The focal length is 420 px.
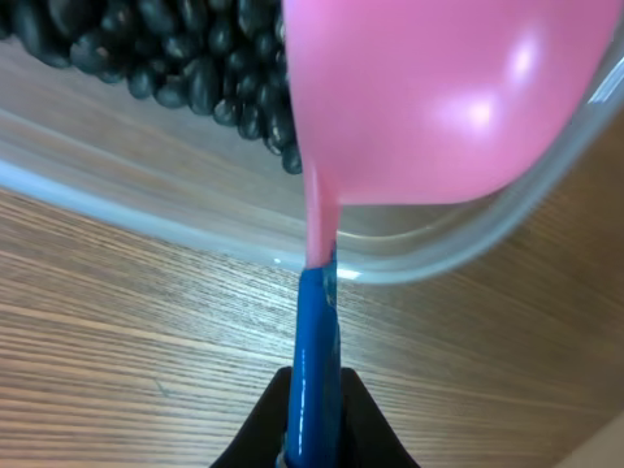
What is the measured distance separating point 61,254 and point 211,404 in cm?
12.2

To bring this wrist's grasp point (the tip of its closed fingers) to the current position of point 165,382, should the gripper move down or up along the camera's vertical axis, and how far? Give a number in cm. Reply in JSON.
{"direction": "down", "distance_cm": 4.2}

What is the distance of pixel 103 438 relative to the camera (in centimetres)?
23.0

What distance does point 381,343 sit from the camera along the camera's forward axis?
24.6cm

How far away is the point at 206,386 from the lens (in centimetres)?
22.8

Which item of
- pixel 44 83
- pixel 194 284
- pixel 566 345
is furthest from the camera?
pixel 566 345

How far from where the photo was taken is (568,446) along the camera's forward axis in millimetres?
415

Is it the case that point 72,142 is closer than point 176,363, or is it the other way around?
point 72,142

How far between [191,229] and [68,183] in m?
0.047

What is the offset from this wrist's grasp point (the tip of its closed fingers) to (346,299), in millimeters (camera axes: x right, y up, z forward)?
(17, 1, 122)

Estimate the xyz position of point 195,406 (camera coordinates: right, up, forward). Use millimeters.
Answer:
(-64, -96, 234)

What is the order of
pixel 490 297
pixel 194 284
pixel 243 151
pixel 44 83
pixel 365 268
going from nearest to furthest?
pixel 44 83 → pixel 243 151 → pixel 194 284 → pixel 365 268 → pixel 490 297

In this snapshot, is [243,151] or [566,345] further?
[566,345]

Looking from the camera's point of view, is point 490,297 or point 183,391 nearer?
point 183,391

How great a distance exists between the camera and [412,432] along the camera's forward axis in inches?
12.43

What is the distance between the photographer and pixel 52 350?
18.8cm

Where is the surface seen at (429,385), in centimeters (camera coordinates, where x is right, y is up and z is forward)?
(8.0, -10.3, 28.5)

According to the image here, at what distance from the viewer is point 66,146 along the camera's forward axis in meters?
0.142

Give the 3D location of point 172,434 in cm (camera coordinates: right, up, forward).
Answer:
(-8.0, -11.6, 24.3)

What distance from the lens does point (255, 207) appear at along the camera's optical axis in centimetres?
17.4

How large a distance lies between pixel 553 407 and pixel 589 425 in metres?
0.083

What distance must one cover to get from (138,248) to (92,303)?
0.034m

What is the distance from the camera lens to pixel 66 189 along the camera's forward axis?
15.0 centimetres

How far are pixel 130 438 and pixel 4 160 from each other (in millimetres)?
169

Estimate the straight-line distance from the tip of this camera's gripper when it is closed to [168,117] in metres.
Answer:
0.103

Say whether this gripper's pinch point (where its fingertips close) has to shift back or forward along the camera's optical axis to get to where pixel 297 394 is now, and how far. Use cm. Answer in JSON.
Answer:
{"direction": "back", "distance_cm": 2.5}

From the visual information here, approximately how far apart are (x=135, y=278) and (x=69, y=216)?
0.037 meters
